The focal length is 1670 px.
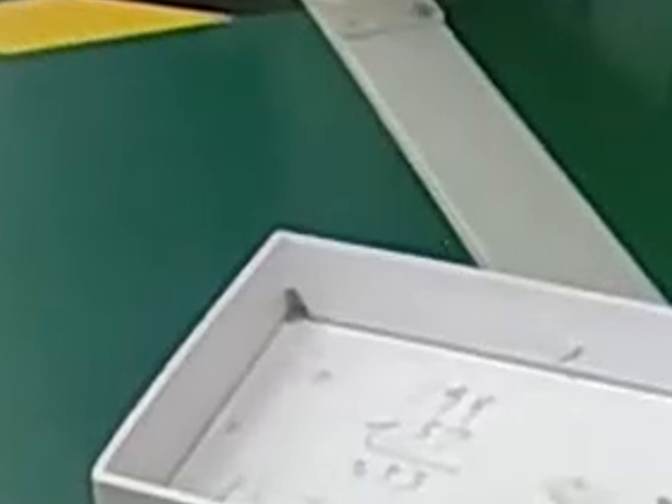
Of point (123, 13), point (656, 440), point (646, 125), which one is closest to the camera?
point (656, 440)

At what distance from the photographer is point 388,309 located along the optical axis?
1.416ft

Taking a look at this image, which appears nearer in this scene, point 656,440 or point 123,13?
point 656,440

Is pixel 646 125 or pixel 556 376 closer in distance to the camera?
pixel 556 376

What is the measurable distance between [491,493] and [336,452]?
0.127ft

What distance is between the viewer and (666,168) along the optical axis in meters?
0.88

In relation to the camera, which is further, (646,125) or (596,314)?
(646,125)

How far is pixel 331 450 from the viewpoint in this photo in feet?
1.32

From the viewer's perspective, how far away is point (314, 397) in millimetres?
420

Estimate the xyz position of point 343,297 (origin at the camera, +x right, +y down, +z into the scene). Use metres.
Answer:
(0.002, 0.012, 0.435)

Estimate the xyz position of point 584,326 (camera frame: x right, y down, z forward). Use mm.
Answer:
(61, 18, 409)

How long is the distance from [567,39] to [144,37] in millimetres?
299

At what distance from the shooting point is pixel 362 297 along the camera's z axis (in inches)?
17.02

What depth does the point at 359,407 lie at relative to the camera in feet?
1.36

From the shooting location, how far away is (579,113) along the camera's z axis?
0.86m

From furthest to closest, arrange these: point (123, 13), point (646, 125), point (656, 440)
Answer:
point (646, 125) > point (123, 13) > point (656, 440)

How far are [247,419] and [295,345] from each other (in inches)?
1.13

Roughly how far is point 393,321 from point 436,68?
18.5 centimetres

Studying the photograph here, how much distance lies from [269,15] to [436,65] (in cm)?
6.2

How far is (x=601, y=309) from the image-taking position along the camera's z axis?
40.6 centimetres

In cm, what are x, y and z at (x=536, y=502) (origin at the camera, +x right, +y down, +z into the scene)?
(4.6, 5.7, 38.4)

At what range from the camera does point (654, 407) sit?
1.337ft
